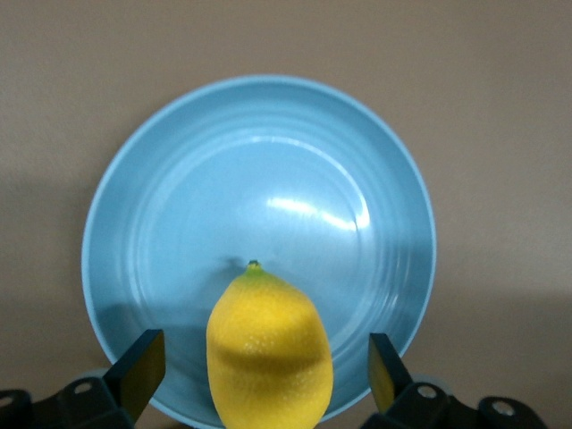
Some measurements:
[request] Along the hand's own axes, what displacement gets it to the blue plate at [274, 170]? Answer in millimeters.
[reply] 2 right, 87 up, 47 forward
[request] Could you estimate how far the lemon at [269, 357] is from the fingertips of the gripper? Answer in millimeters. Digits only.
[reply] 12
